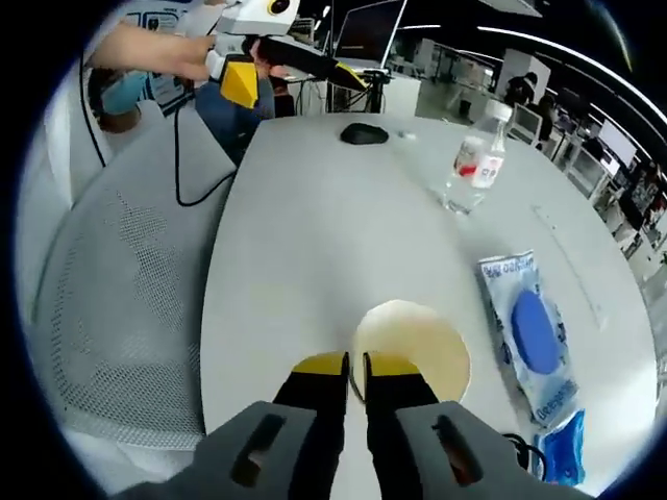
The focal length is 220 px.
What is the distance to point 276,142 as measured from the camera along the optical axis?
0.408m

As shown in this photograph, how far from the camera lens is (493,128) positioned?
0.598 ft

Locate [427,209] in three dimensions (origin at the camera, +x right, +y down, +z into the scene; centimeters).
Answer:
(10.9, -6.4, 29.2)

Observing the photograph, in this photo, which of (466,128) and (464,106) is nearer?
(466,128)

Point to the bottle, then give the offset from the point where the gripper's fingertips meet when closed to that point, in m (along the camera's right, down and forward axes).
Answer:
[474, 161], offset (0.138, -0.167, 0.088)

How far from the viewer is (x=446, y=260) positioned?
240 mm

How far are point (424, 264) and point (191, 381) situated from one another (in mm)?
283

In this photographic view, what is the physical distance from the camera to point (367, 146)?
402mm

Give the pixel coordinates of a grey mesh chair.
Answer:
(115, 293)

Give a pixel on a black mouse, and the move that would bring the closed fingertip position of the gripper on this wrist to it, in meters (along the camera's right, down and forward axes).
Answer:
[365,131], offset (0.019, -0.305, 0.267)

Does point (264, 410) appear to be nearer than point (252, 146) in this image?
Yes

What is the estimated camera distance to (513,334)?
0.175 metres

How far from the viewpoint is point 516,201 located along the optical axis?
0.339 m

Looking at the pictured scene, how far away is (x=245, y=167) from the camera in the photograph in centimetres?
34.6

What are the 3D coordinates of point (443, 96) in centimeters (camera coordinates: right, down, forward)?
(197.4, -337.5, 345.1)

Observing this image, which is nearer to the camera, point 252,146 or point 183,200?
point 183,200

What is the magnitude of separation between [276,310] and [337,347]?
66 mm

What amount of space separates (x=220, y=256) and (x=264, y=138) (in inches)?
13.35

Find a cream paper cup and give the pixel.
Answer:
(417, 344)

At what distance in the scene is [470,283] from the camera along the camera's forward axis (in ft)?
0.728

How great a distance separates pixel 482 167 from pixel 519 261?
0.416 feet
